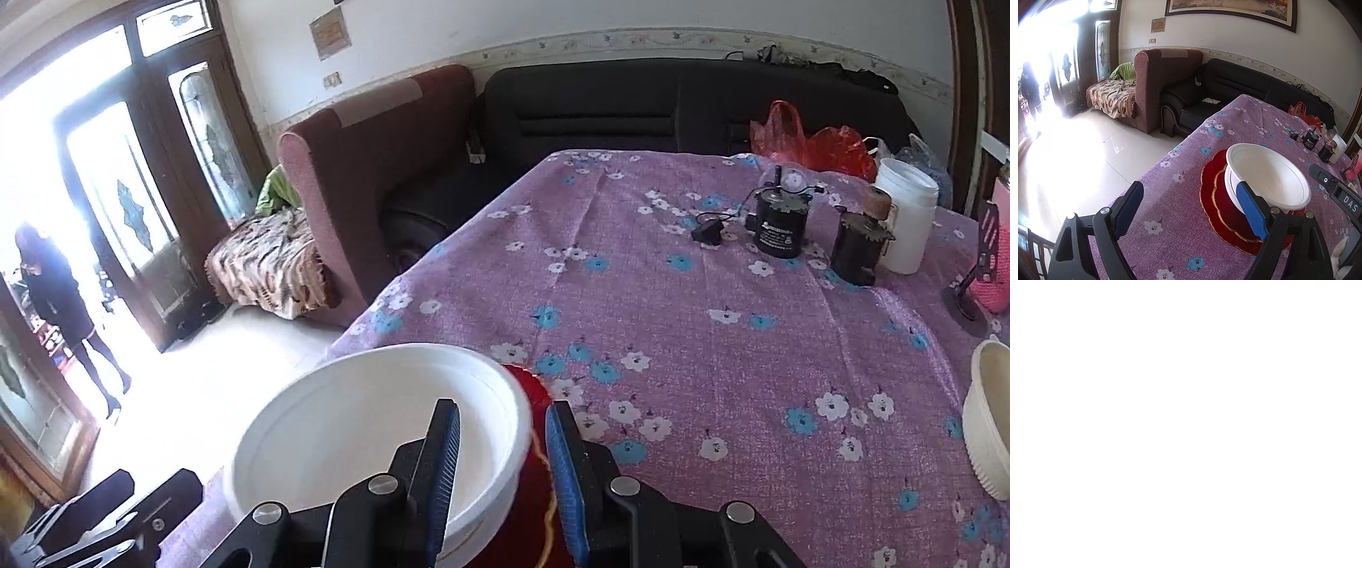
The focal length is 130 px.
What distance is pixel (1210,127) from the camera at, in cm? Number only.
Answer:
36.0
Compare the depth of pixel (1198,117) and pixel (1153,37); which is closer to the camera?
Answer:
pixel (1198,117)
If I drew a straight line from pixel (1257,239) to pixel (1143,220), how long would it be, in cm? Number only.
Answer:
16.6
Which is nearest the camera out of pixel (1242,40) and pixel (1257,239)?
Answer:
pixel (1257,239)
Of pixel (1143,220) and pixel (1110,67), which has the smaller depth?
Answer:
pixel (1143,220)
